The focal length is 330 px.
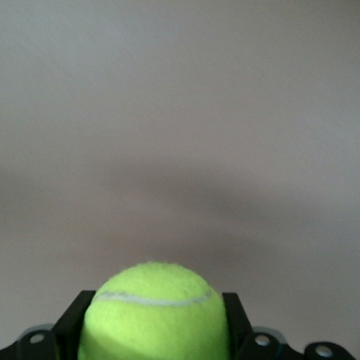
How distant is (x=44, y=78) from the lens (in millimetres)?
286

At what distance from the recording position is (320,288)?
35.8 centimetres

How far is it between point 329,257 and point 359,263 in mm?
37

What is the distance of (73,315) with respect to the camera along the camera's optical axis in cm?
13.2

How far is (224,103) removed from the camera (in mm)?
300

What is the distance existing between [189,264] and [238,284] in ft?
0.20

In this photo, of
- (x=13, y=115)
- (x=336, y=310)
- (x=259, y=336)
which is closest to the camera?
(x=259, y=336)

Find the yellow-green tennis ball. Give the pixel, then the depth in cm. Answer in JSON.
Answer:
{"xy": [154, 321], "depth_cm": 11.5}

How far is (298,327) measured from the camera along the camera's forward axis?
36.9cm

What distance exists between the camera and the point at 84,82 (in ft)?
0.94

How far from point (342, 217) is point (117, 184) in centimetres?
23.5

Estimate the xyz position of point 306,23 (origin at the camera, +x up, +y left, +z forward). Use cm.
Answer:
(13.9, -11.3, 29.0)

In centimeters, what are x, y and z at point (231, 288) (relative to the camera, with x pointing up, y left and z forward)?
(-11.7, -5.6, 34.8)

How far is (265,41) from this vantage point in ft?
0.95

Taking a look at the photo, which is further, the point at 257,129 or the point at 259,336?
the point at 257,129

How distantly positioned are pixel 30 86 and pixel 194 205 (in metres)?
0.18

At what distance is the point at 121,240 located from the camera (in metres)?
0.33

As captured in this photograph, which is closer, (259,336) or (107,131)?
(259,336)
